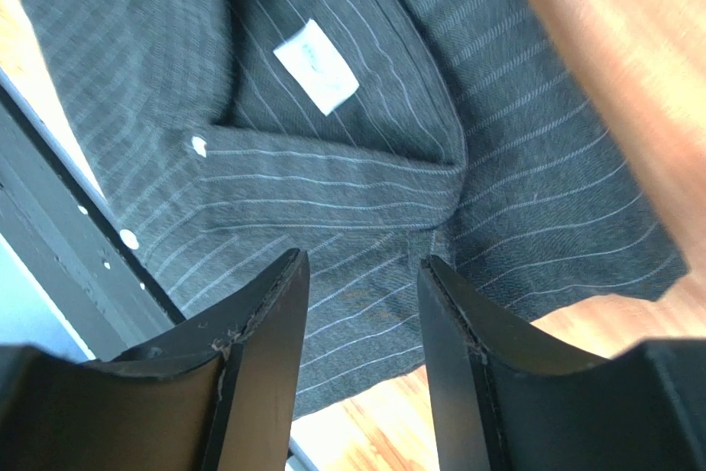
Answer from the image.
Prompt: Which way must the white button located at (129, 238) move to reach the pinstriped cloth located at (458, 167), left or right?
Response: Right

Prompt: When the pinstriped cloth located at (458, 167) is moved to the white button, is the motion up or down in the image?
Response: Down

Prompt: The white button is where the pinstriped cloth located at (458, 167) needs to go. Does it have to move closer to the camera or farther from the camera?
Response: Farther

